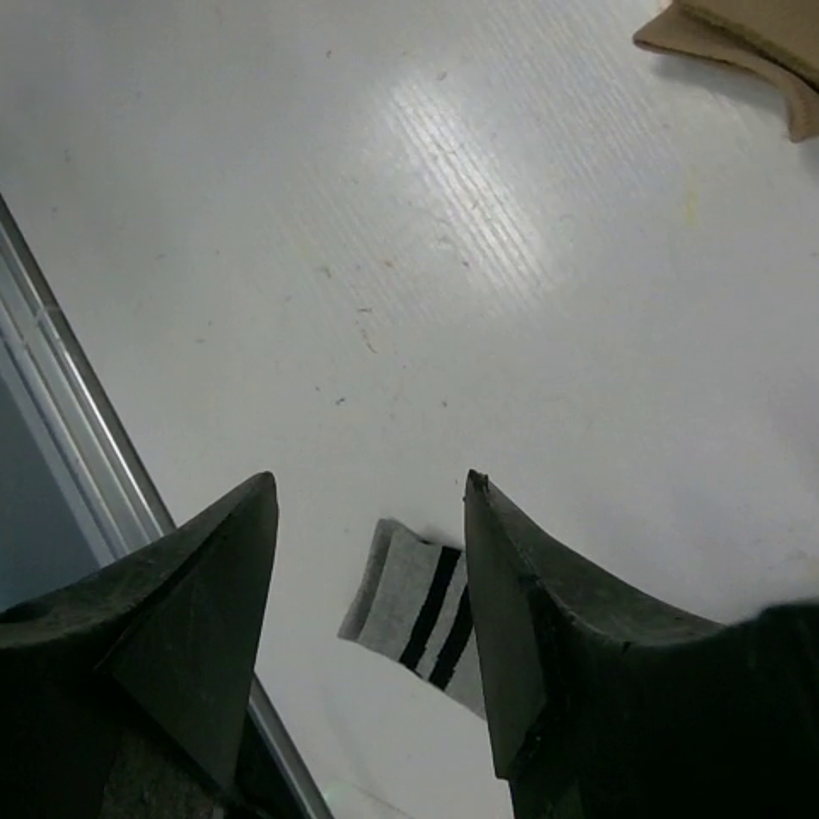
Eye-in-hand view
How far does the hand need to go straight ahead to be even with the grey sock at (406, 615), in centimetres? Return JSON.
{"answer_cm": 5.8}
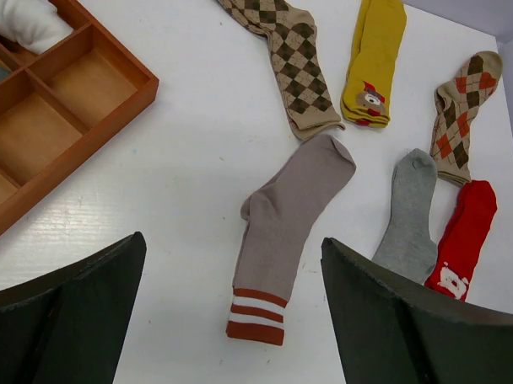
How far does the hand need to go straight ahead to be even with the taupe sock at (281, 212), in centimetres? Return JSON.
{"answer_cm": 17.8}
